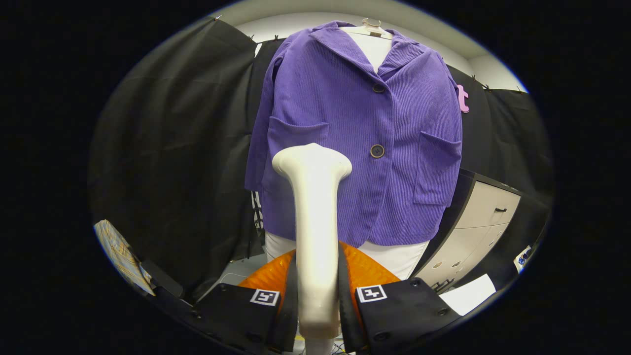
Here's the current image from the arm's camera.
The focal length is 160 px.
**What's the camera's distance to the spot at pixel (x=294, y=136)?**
0.25 meters.

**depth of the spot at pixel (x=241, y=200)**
1.05 meters.

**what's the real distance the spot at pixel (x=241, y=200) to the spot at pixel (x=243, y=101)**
0.80 meters.

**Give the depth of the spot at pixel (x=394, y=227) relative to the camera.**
0.26 meters.

